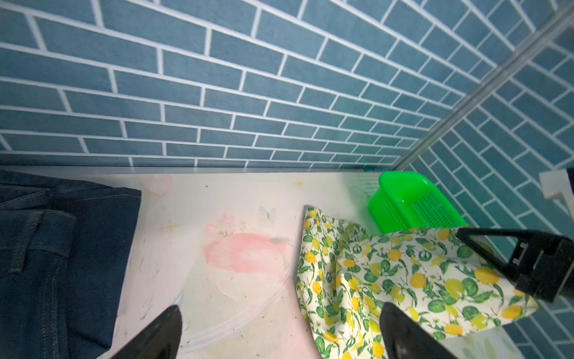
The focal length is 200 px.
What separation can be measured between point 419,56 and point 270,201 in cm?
44.5

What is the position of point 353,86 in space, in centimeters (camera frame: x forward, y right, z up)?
(44.1, 16.1, 21.8)

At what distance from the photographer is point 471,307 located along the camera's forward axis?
10.97 inches

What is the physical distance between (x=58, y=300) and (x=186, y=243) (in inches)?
6.29

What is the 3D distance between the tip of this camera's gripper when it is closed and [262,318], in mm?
290

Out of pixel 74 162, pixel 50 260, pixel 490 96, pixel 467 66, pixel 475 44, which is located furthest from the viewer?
pixel 490 96

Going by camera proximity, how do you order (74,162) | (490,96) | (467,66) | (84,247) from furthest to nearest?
1. (490,96)
2. (467,66)
3. (74,162)
4. (84,247)

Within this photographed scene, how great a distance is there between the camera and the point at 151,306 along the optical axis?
29.1 cm

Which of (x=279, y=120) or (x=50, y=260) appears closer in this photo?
(x=50, y=260)

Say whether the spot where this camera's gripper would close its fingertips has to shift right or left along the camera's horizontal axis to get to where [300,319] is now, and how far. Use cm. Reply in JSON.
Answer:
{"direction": "right", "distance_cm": 3.8}

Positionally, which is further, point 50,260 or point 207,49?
point 207,49

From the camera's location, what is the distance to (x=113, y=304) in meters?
0.244

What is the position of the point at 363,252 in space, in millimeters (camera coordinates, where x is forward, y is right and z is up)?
(418, 172, -116)

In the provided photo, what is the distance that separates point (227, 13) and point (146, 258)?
1.169ft

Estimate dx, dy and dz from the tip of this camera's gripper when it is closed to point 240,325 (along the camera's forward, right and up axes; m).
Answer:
(0.229, -0.063, -0.148)

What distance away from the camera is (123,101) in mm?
304

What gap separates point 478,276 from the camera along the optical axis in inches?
10.88

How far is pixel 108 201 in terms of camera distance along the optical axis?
29.4 cm

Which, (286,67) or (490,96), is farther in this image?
(490,96)

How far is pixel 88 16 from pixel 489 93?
903mm

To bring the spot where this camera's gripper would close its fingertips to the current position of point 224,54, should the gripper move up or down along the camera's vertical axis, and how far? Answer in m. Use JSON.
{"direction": "up", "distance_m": 0.244}

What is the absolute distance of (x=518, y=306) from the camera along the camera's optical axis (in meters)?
0.249

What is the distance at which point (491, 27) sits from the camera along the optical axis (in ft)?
1.434

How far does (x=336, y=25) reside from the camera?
32.8cm

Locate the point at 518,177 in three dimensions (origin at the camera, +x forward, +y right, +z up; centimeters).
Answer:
(55.6, 65.8, 4.0)

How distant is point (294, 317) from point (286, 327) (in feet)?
0.072

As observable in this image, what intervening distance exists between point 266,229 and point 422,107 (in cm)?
56.8
